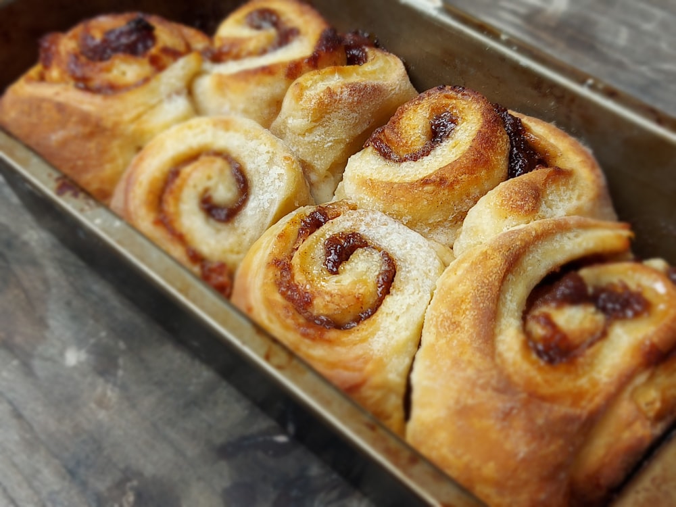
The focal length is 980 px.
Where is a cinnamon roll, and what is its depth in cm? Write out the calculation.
Position in the image: (343, 298)
Opposite edges: (282, 219), (402, 430)
Span in the image = sqrt((402 - 282)^2 + (430 - 219)^2) = 243 px
Physical span: about 7.0 cm
Depth = focal length * physical span / span in the image = 980 * 7.0 / 243 = 28.2 cm
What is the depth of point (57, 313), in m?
0.352
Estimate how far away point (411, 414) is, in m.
0.269
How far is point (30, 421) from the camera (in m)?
0.324
